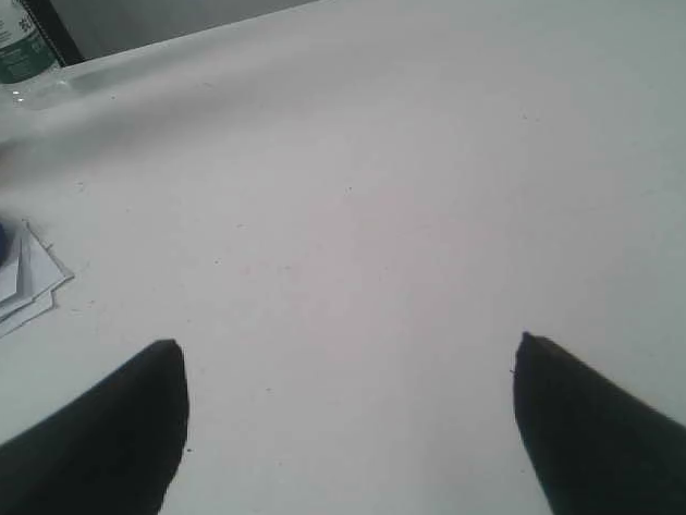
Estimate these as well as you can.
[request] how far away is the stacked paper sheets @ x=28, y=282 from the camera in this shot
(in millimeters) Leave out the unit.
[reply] 379
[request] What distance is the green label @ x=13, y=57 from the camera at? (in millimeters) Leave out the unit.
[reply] 547
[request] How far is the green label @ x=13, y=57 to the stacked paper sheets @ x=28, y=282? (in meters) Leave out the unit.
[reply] 0.303
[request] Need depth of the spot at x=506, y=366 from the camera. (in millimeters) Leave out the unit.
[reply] 258
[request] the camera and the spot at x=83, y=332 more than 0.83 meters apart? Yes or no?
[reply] no
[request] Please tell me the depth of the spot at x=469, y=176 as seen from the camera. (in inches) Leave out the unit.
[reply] 14.5
